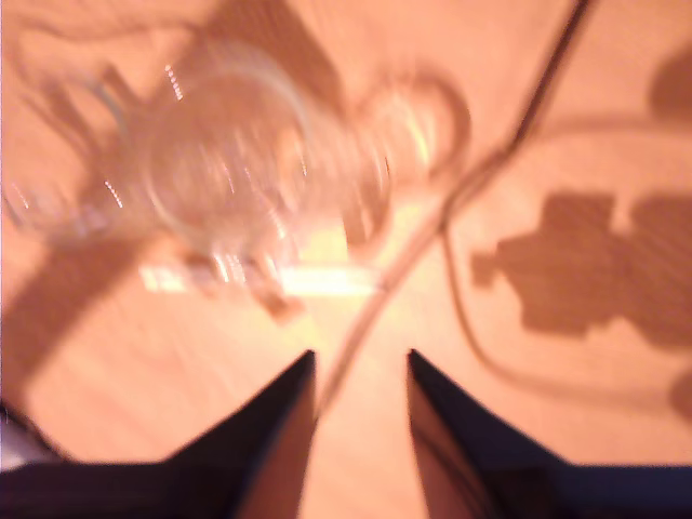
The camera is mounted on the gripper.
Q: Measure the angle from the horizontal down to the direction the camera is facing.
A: 71 degrees
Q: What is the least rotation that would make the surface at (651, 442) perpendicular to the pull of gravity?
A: 0 degrees
